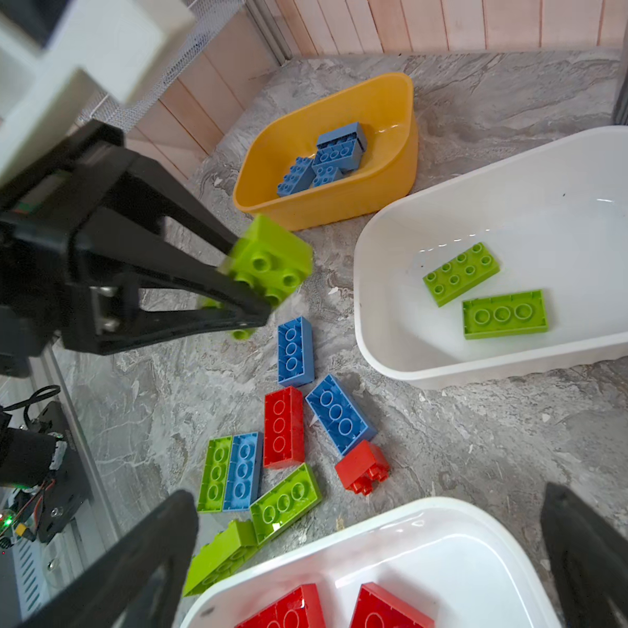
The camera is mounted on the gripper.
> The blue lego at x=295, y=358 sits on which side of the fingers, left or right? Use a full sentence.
With respect to the fingers, the blue lego at x=295, y=358 is located on the left.
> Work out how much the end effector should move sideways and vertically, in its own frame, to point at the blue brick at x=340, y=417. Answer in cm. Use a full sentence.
Aligning the claw with the blue brick at x=340, y=417 in the gripper's own frame takes 1.8 cm to the left and 12.7 cm down.
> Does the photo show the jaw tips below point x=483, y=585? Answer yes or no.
No.
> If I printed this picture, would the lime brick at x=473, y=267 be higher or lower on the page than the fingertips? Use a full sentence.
In the picture, the lime brick at x=473, y=267 appears higher than the fingertips.
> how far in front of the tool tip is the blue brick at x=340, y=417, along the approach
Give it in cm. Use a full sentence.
The gripper's remaining advance to be level with the blue brick at x=340, y=417 is 16.9 cm.
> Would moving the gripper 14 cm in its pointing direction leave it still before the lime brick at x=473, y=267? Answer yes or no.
Yes
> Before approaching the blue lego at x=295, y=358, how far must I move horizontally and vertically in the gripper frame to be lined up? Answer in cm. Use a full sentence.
In gripper coordinates, pointing the fingers straight at the blue lego at x=295, y=358 calls for a shift of 6.6 cm to the left and 11.4 cm down.
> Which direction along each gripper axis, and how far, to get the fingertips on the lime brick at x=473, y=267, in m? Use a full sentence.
The fingertips will meet the lime brick at x=473, y=267 after a gripper-frame move of 0.103 m to the right, 0.025 m down and 0.238 m forward.
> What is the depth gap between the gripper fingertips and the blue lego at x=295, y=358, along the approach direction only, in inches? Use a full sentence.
Ignoring sideways offset, the blue lego at x=295, y=358 is ahead of the fingertips along the gripper's pointing direction by 9.2 in.
